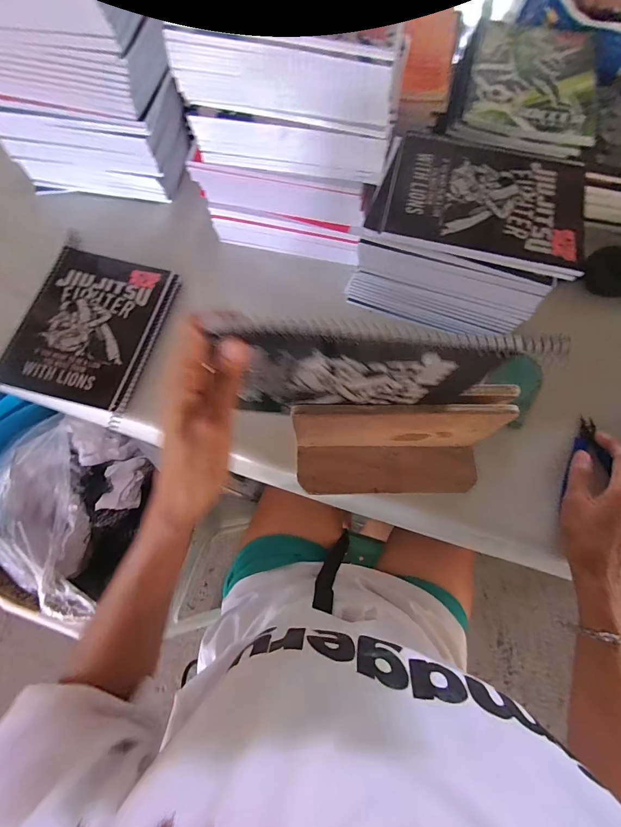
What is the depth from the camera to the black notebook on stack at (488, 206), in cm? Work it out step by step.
Opposite edges: (376, 189), (584, 232)
Real size across the view ≈ 22.3 cm
Apparent size = sqrt((584 - 376)^2 + (232 - 189)^2) = 212 px
Focal length ≈ 370 px
Distance = focal length * real size / apparent size = 370 * 22.3 / 212 = 38.9 cm
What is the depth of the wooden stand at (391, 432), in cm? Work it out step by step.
Opposite edges: (295, 441), (518, 416)
Real size across the view ≈ 21.9 cm
Apparent size = sqrt((518 - 295)^2 + (441 - 416)^2) = 224 px
Distance = focal length * real size / apparent size = 370 * 21.9 / 224 = 36.2 cm
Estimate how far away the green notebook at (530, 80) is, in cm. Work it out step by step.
Opposite edges: (454, 79), (596, 99)
Real size across the view ≈ 18.5 cm
Apparent size = sqrt((596 - 454)^2 + (99 - 79)^2) = 143 px
Distance = focal length * real size / apparent size = 370 * 18.5 / 143 = 47.9 cm
